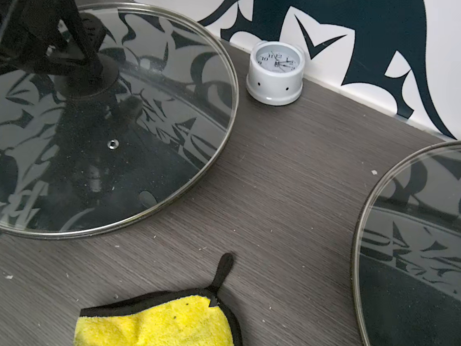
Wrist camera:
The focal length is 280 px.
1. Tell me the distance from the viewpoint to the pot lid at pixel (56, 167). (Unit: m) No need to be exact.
0.26 m
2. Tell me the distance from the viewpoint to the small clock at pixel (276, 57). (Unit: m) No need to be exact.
0.41 m
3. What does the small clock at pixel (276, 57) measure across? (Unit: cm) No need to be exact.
8 cm
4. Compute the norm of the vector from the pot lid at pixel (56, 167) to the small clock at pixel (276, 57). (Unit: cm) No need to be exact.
32 cm
